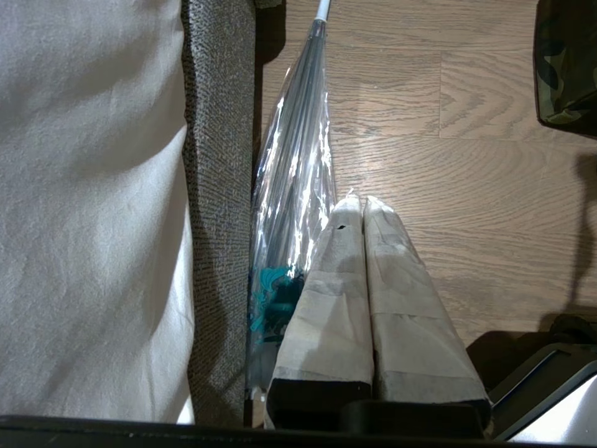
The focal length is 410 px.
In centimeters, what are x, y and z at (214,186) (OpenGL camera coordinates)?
(-6.6, 2.9, -32.3)

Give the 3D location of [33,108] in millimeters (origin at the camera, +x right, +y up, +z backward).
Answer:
(-94, 41, -150)

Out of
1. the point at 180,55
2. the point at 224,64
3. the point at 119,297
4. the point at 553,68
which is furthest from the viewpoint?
the point at 553,68

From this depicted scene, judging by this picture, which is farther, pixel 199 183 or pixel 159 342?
pixel 199 183

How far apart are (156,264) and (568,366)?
0.348 m

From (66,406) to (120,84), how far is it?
14.0 centimetres

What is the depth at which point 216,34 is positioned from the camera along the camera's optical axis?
318 millimetres

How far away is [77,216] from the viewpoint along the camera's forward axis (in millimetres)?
176

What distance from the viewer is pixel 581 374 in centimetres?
32.2

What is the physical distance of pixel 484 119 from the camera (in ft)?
1.887

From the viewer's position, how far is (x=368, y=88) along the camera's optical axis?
1.931 feet

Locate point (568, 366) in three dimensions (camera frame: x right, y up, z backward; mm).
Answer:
(236, -124, -339)

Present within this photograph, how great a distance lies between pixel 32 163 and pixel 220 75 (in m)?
0.207

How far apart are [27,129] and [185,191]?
11.6 centimetres

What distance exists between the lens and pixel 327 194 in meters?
0.561

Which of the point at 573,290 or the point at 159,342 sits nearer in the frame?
the point at 159,342

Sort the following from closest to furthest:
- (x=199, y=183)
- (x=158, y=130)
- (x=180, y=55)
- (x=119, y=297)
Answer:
(x=119, y=297)
(x=158, y=130)
(x=180, y=55)
(x=199, y=183)

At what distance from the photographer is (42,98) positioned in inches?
6.02

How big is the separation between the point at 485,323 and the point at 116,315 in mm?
524

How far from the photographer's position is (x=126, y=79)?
19.7cm

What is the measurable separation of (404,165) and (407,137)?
0.040 metres

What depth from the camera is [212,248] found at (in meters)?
0.322

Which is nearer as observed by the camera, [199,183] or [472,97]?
[199,183]
